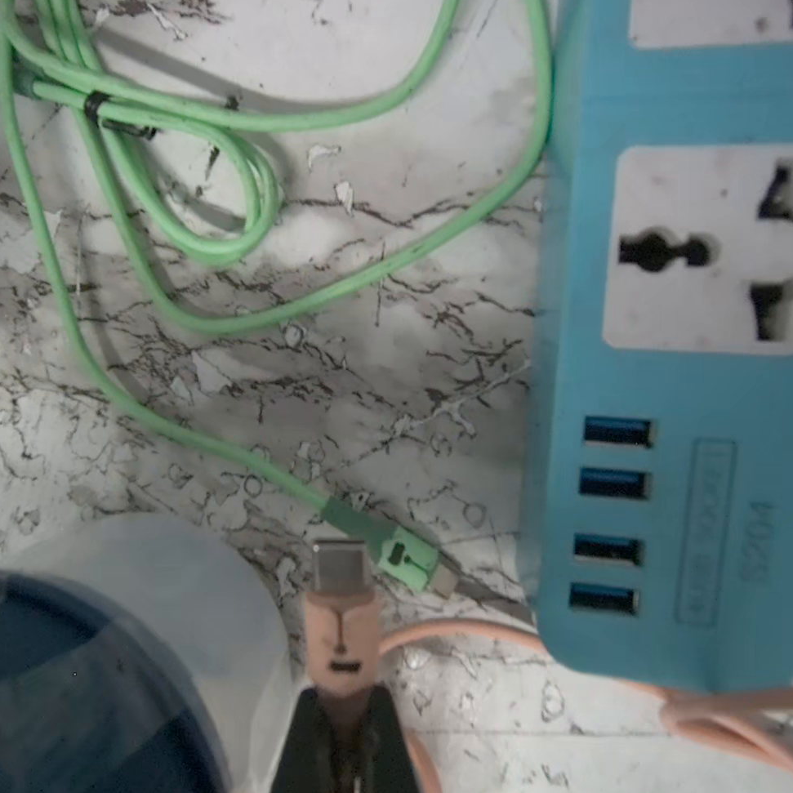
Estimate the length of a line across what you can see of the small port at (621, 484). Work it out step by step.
Actual size ≈ 1.3 cm
Endpoints: (580, 480), (649, 487)
Size in pixels = sqrt((649 - 580)^2 + (487 - 480)^2) = 69 px
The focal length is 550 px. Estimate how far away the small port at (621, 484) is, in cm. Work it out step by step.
Depth = focal length * actual size / size in pixels = 550 * 1.3 / 69 = 10.4 cm
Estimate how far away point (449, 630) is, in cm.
14.5
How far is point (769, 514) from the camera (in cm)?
10.2
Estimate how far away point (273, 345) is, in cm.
14.8
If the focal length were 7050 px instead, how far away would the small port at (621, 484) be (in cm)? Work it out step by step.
Depth = focal length * actual size / size in pixels = 7050 * 1.3 / 69 = 132.8 cm
